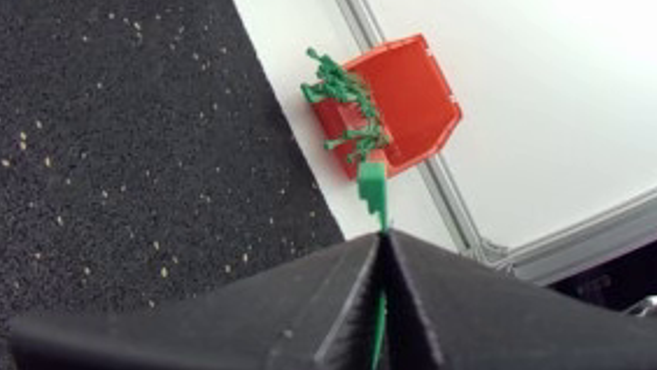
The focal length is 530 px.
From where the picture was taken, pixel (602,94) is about 77.2 cm away.
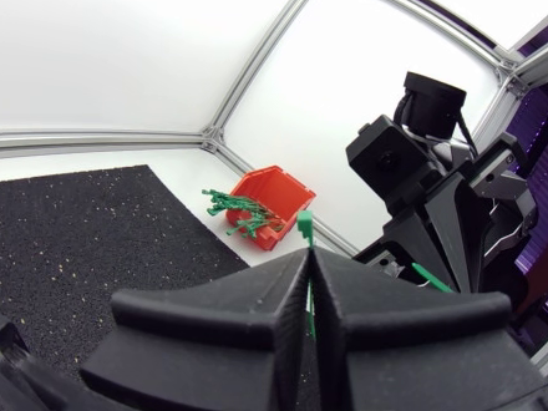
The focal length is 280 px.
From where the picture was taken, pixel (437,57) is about 63.9 cm away.
